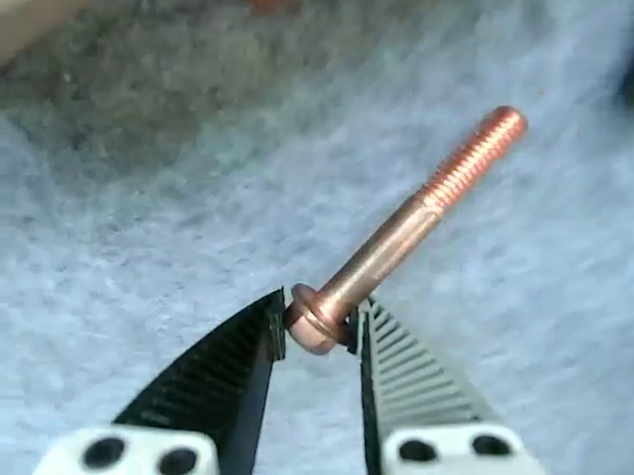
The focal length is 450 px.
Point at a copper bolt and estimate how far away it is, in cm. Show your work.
Pixel: (395, 237)
Edges: (296, 340), (497, 108)
Span in the image = √((497 − 296)² + (340 − 108)²) = 307 px
Actual span ≈ 7.6 cm
Depth = focal length × actual span ÷ span in the image = 450 × 7.6 ÷ 307 = 11.1 cm
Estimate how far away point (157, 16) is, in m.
0.097
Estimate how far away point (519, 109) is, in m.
0.108
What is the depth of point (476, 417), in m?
0.078
